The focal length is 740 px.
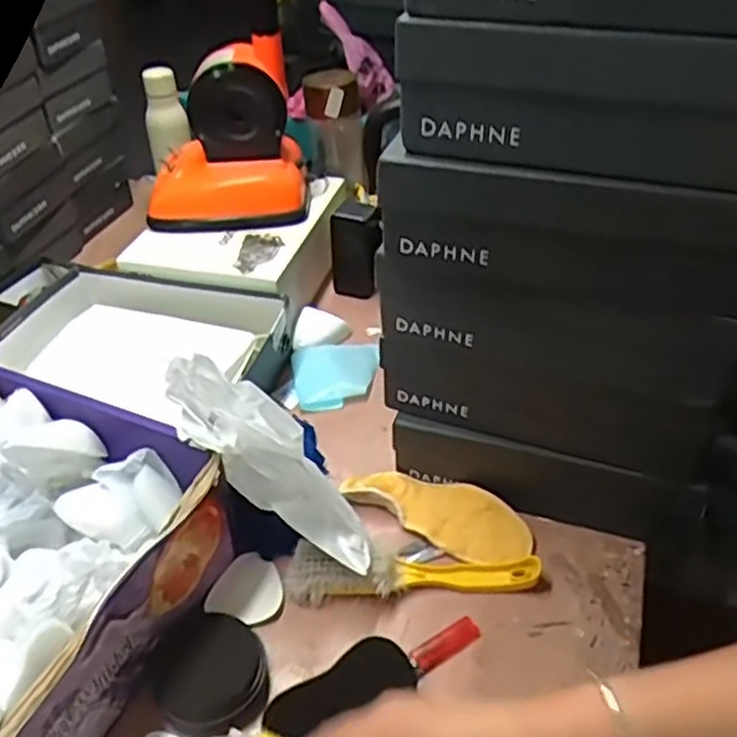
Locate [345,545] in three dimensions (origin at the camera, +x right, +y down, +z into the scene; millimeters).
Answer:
(-21, 162, 676)

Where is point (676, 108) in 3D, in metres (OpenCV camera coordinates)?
(0.195, -0.165, 0.470)

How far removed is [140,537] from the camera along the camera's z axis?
2.167ft

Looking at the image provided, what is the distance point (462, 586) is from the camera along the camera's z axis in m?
0.695

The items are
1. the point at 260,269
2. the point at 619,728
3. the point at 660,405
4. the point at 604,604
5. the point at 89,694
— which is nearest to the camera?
the point at 619,728

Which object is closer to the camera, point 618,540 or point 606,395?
point 606,395

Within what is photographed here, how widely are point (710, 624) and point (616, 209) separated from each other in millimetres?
642

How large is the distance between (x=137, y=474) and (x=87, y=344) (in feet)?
1.125

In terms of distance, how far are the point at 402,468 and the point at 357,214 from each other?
361 mm

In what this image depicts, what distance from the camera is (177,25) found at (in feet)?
3.415

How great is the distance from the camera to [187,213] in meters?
0.992

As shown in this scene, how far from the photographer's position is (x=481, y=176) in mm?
530

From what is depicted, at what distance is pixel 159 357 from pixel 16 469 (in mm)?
289

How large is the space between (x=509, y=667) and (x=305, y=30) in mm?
1057

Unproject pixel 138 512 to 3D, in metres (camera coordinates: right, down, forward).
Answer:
(-0.206, 0.129, 0.663)

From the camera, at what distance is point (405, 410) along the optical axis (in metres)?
0.735

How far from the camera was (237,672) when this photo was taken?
24.64 inches

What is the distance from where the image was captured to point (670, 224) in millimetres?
520

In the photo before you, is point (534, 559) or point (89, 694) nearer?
point (89, 694)

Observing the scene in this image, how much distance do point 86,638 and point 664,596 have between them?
2.283ft

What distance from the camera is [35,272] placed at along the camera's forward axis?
41.49 inches

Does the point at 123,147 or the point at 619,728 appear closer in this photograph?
the point at 619,728

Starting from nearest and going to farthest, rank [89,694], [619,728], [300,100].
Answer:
1. [619,728]
2. [89,694]
3. [300,100]
